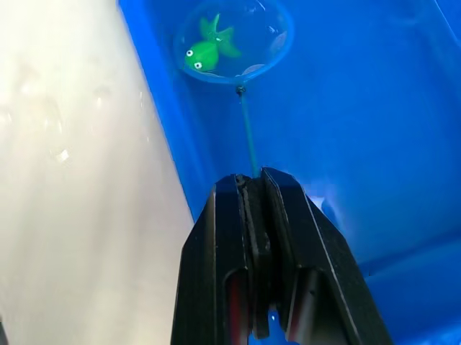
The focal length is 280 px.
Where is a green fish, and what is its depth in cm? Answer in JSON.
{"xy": [202, 57], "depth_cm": 15.8}
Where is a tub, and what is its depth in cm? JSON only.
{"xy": [322, 133], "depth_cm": 17.0}
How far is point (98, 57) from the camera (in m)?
0.213
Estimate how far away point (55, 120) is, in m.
0.205
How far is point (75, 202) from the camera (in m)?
0.191
